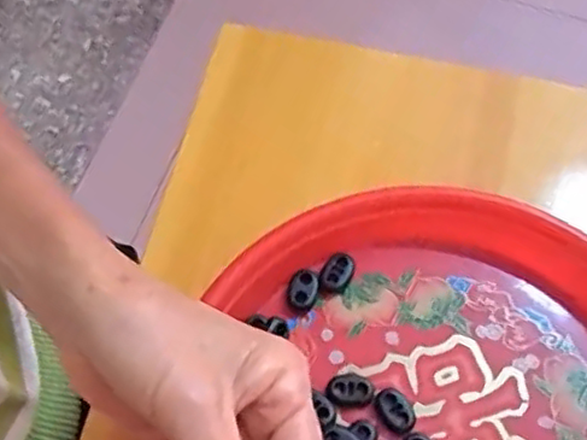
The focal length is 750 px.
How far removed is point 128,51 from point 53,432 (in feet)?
2.49

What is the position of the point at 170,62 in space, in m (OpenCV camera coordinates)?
(-0.179, -0.228, 1.125)

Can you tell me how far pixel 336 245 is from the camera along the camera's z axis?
0.37 meters

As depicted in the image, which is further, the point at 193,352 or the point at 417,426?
the point at 417,426

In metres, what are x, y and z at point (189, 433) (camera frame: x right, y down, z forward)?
(-0.035, 0.072, 0.248)

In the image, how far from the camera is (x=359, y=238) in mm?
369

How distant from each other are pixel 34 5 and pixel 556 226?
967 mm

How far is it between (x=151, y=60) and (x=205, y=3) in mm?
115

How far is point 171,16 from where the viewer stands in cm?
110.9

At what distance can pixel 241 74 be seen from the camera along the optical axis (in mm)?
462

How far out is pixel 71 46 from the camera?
1.09m

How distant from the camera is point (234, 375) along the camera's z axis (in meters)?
0.27

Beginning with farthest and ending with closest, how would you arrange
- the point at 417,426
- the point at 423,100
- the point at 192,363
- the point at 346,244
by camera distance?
the point at 423,100
the point at 346,244
the point at 417,426
the point at 192,363

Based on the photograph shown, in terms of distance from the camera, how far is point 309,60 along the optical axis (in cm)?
44.5

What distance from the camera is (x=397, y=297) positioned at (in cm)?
36.3

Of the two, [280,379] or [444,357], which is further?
[444,357]

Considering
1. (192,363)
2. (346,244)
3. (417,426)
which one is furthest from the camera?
(346,244)

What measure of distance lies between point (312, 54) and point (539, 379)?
22.2 centimetres

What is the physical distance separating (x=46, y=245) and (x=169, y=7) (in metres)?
0.88

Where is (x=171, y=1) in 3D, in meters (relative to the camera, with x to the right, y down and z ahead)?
(-0.173, -0.309, 1.108)

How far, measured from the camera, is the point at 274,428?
0.27 metres

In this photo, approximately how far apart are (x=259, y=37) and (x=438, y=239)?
164 millimetres

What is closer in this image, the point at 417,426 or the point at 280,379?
the point at 280,379
